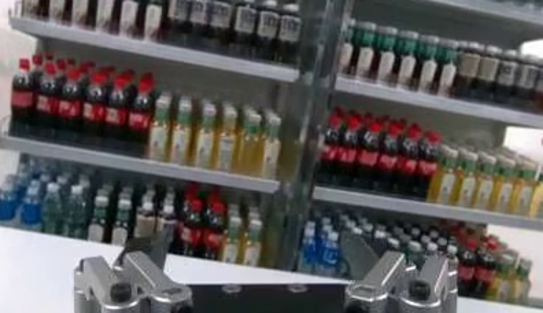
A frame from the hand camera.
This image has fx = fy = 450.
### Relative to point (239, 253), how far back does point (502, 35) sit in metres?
0.32 metres

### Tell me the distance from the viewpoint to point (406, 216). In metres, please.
1.84 metres

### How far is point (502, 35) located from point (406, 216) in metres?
0.80 metres

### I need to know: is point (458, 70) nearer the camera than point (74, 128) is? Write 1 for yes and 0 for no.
0

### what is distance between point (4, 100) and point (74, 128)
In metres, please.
0.25 metres

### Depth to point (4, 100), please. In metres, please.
1.35 metres

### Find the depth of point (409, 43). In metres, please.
1.54 metres

